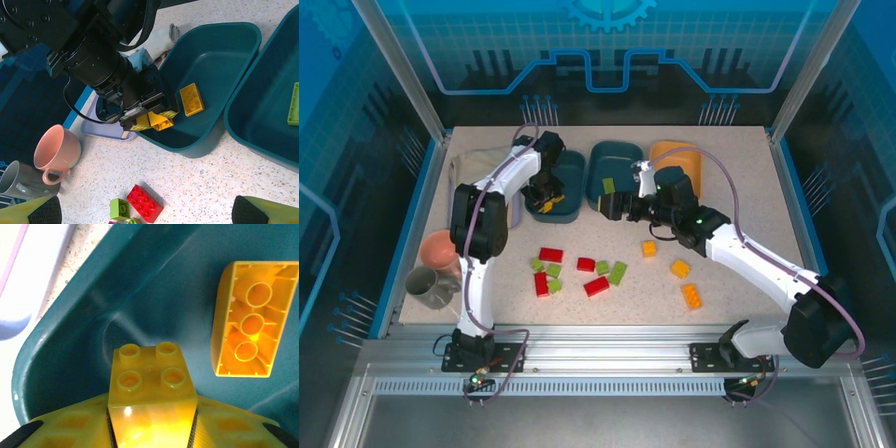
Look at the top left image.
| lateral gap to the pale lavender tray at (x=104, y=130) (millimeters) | left: 100 |
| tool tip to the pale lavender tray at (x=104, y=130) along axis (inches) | 15.9 |
